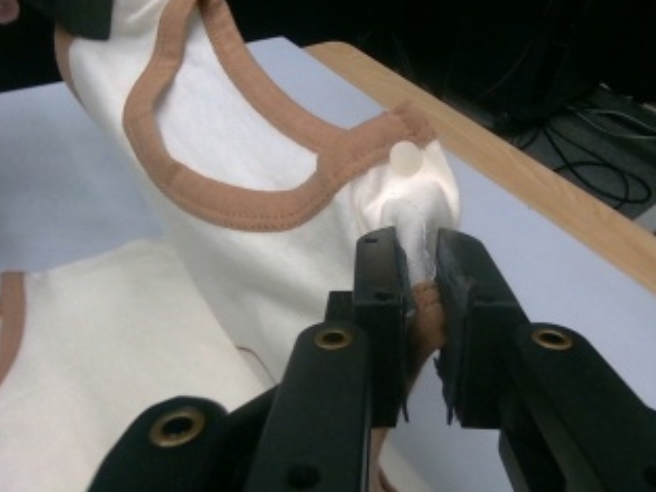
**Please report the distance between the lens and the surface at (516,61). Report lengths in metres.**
1.461 m

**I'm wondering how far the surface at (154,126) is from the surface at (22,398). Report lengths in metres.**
0.182 m

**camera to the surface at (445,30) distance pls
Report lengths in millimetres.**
1521 mm

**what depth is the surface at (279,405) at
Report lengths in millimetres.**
58 mm

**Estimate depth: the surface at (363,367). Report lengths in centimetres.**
6.4 cm

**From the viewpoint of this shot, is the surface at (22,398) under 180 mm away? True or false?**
False

